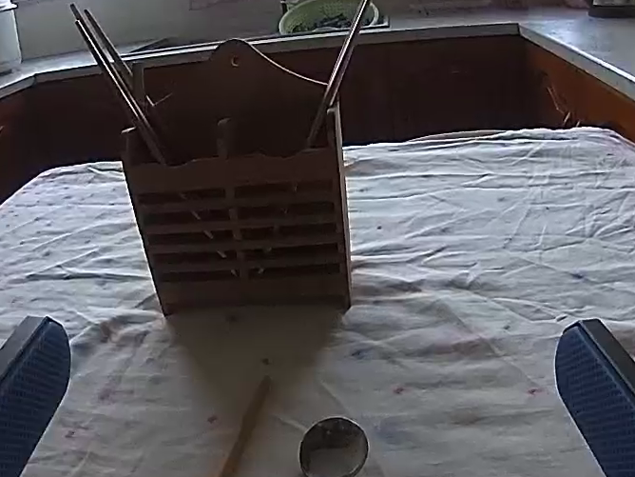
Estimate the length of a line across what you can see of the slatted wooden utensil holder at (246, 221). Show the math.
Real size ≈ 18.7 cm
Opposite edges: (225, 43), (242, 304)
Size in pixels = √((242 − 225)² + (304 − 43)²) = 262 px
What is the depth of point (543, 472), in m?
0.226
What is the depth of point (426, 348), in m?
0.336
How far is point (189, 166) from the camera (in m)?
0.374
